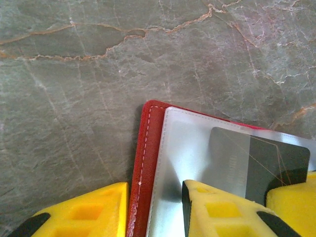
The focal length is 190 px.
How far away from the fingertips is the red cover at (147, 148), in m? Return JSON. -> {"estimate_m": 0.021}
